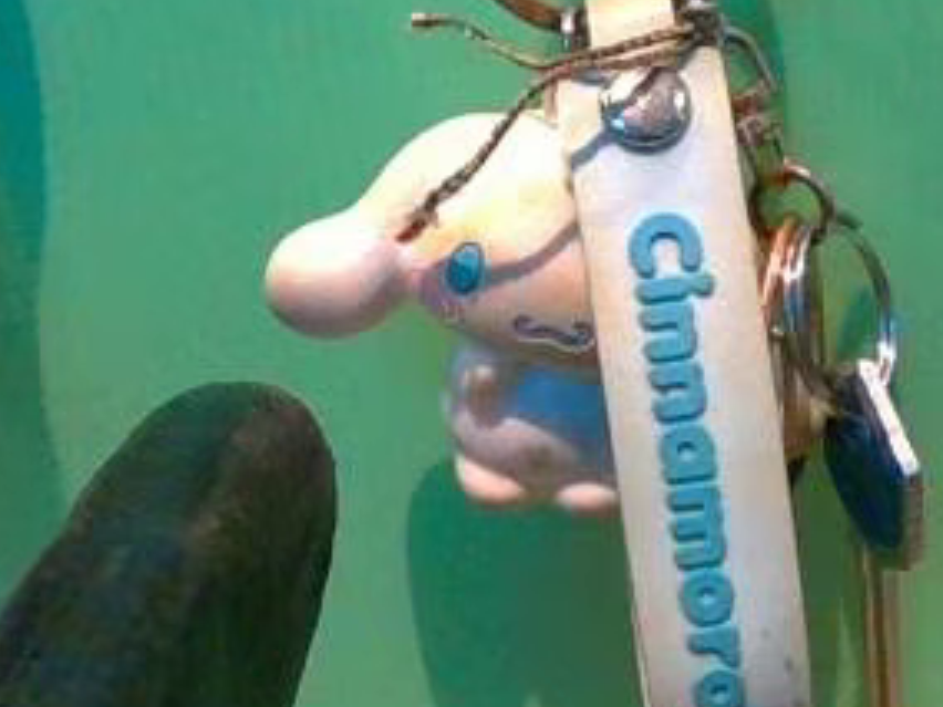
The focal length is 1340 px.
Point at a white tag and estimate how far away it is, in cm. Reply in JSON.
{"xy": [662, 210], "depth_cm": 10.5}
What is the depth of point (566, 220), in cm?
10.7
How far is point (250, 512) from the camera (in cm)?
8.6
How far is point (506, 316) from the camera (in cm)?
11.0
